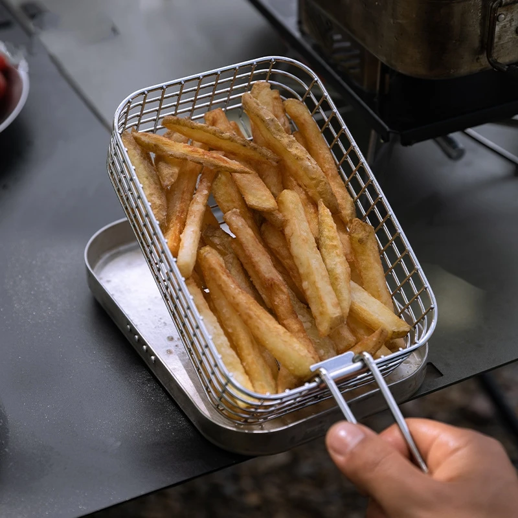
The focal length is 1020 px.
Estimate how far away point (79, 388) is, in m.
0.57
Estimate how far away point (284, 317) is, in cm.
50.9
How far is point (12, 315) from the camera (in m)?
0.62
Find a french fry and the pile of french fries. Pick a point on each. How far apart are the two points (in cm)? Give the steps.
French fry: at (269, 279), depth ≈ 51.7 cm
Pile of french fries: at (269, 242), depth ≈ 54.1 cm
Offset in the image plane ≈ 1.9 cm
Depth offset = 54.1 - 51.7 = 2.4 cm
Distance = √(offset in the image plane² + depth offset²) = √(1.9² + 2.4²) = 3.1 cm
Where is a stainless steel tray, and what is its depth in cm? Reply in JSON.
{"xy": [178, 369], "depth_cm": 56.3}
